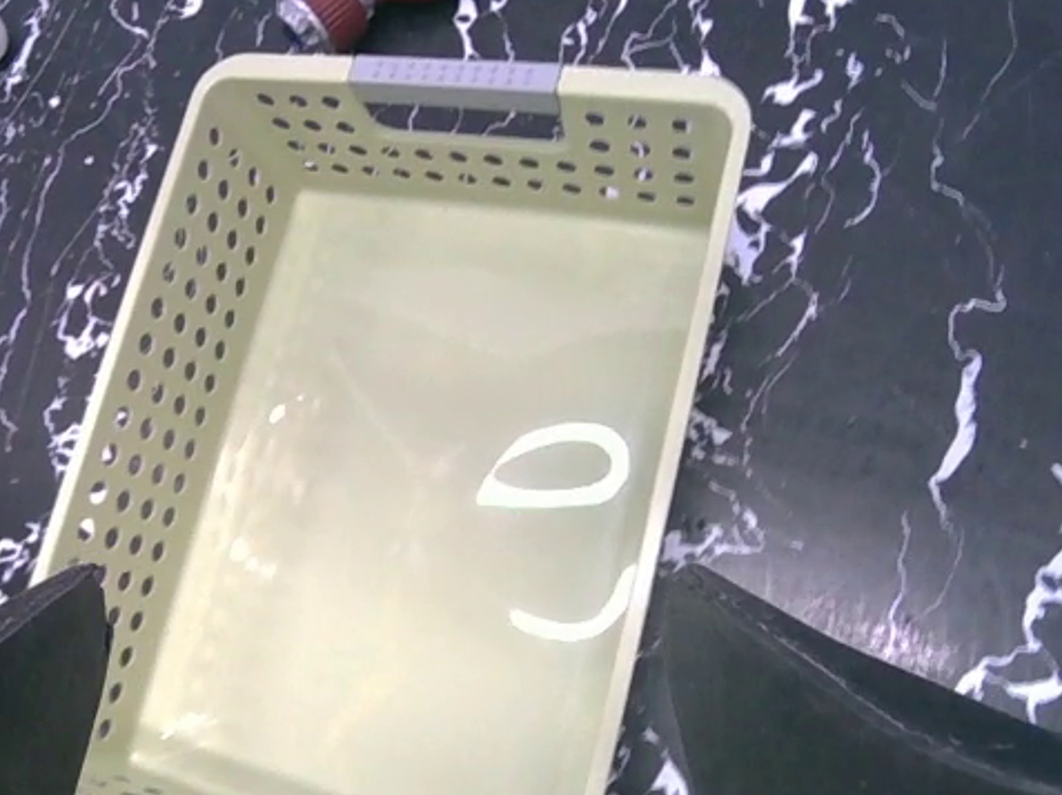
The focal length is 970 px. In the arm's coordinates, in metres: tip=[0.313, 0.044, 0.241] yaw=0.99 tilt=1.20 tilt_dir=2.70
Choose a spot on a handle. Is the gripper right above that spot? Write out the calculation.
Handle: pixel (397, 81)
Spot straight below the gripper: (585, 682)
Gap right in the picture ≈ -0.041 m
Gap up in the picture ≈ 0.206 m
Picture right, in the arm's axes = (cos(yaw), sin(yaw)) = (cos(0.99), sin(0.99)) = (0.549, 0.836)
Picture up, in the arm's axes = (-sin(yaw), cos(yaw)) = (-0.836, 0.549)
Move = gap right × picture right + gap up × picture up = -0.041 × (0.549, 0.836) + 0.206 × (-0.836, 0.549) = (-0.195, 0.079) m
Target = tip + move = (0.313, 0.044) + (-0.195, 0.079) = (0.118, 0.123) m
Length of the move = √((-0.195)² + 0.079²) = 0.210 m
Lined up (within 0.02 m)? 0.210 ≥ 0.02, so no
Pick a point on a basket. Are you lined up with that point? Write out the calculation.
Basket: pixel (364, 497)
Spot straight below the gripper: (585, 682)
Gap right in the picture ≈ -0.086 m
Gap up in the picture ≈ 0.078 m
Picture right, in the arm's axes = (cos(yaw), sin(yaw)) = (cos(0.99), sin(0.99)) = (0.549, 0.836)
Picture up, in the arm's axes = (-sin(yaw), cos(yaw)) = (-0.836, 0.549)
Move = gap right × picture right + gap up × picture up = -0.086 × (0.549, 0.836) + 0.078 × (-0.836, 0.549) = (-0.112, -0.029) m
Target = tip + move = (0.313, 0.044) + (-0.112, -0.029) = (0.201, 0.015) m
Length of the move = √((-0.112)² + (-0.029)²) = 0.116 m
Lined up (within 0.02 m)? 0.116 ≥ 0.02, so no
